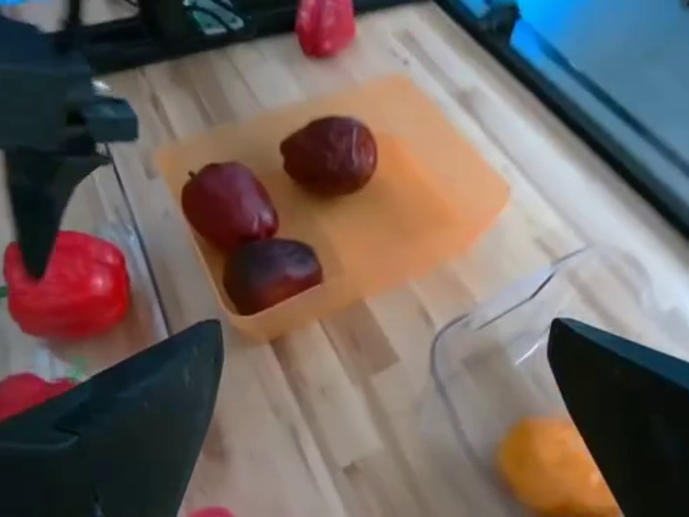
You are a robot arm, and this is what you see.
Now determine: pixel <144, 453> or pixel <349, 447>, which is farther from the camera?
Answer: Given pixel <144, 453> and pixel <349, 447>, the farther one from the lens is pixel <349, 447>.
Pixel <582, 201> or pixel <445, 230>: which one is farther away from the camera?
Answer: Ranking pixel <582, 201> and pixel <445, 230> by depth, the farther comes out as pixel <582, 201>.
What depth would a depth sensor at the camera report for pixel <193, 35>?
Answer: The camera depth at pixel <193, 35> is 56.4 centimeters.
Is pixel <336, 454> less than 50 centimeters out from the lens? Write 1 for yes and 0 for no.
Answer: 1
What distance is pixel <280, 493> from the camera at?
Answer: The range from the camera to pixel <280, 493> is 31.8 centimeters.
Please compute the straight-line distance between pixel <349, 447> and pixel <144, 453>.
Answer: The actual distance between pixel <349, 447> and pixel <144, 453> is close to 28.6 centimeters.
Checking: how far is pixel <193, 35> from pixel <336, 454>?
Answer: A straight line from pixel <193, 35> to pixel <336, 454> would be 50.2 centimeters long.
